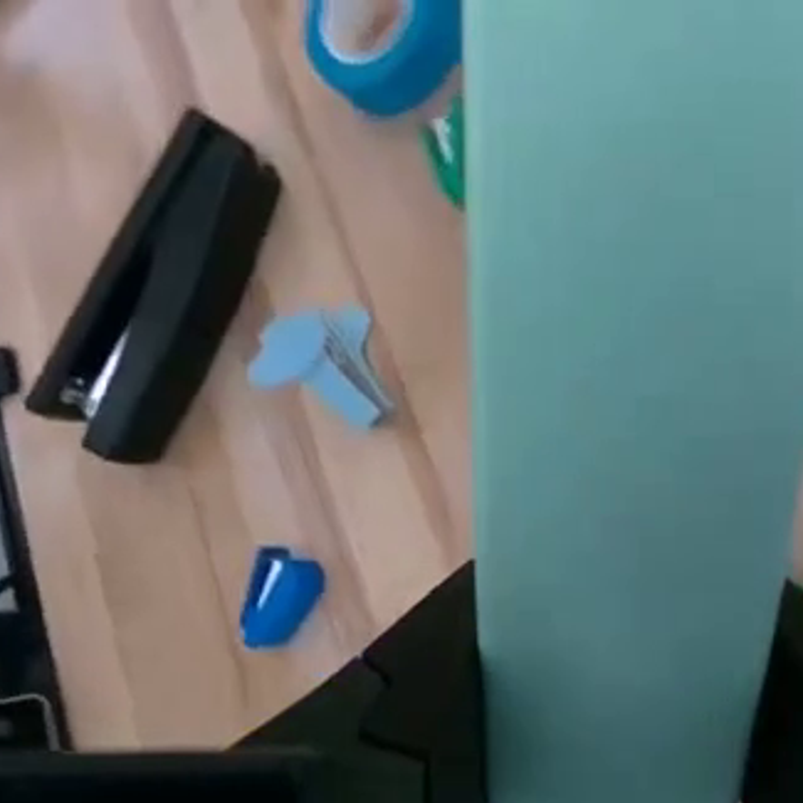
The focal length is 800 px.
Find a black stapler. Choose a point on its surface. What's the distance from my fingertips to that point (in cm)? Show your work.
Where the fingertips would meet: pixel (599, 586), depth: about 10.9 cm
Black stapler: pixel (124, 371), depth: about 34.2 cm
Ahead = object depth - fingertip depth = 34.2 - 10.9 = 23.3 cm
Right of the fingertips: about -18.0 cm
Down from the fingertips: about -5.2 cm
Distance = sqrt(ahead^2 + right^2 + down^2) = sqrt(23.3^2 + (-18.0)^2 + (-5.2)^2) = 29.9 cm
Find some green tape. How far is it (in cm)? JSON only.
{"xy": [660, 112], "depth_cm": 5.4}
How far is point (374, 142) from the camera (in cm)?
33.7
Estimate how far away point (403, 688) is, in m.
0.068
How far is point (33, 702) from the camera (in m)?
0.369
